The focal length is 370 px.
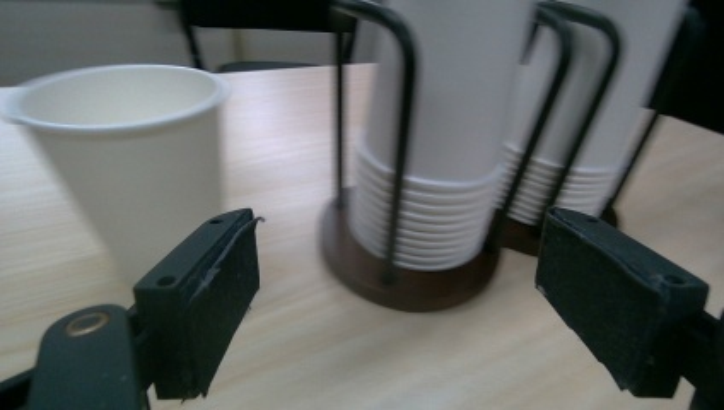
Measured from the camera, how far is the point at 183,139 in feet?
0.46

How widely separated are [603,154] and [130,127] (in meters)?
0.22

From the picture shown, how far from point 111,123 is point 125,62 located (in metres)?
1.36

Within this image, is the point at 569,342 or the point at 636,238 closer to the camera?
the point at 569,342

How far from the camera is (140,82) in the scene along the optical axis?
0.18 metres

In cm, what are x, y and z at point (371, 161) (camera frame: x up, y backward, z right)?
(2.0, -17.1, 0.4)

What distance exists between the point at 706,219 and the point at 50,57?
1.61 m

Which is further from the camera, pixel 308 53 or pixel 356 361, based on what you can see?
pixel 308 53

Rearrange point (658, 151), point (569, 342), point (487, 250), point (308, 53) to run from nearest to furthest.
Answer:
point (569, 342) < point (487, 250) < point (658, 151) < point (308, 53)

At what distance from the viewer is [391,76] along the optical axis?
0.15m

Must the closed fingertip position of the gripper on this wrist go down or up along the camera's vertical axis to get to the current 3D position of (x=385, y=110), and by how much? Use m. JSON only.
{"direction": "up", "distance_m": 0.048}

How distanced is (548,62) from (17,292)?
0.941 ft

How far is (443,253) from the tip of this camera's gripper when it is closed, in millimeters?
79

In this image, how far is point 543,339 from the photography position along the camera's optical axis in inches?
6.93

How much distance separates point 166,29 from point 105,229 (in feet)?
4.51

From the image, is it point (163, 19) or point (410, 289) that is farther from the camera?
point (163, 19)

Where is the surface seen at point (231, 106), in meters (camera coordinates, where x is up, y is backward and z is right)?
(0.101, -0.379, -0.134)

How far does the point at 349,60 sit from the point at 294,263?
988 mm

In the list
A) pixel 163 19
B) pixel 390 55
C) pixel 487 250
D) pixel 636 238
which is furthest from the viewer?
pixel 163 19

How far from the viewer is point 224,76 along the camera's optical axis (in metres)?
0.45

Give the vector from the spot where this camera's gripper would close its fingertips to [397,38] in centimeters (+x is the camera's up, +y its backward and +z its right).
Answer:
(6.2, -0.8, 0.2)

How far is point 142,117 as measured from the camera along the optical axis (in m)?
0.18

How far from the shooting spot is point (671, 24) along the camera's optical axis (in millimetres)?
172

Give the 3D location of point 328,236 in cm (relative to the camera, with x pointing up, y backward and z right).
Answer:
(-1.7, -20.7, -1.9)

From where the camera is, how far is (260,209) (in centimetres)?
24.3

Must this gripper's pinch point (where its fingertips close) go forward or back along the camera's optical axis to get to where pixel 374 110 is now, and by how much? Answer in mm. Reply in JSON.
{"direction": "forward", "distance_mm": 52}

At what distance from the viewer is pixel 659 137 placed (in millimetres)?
396
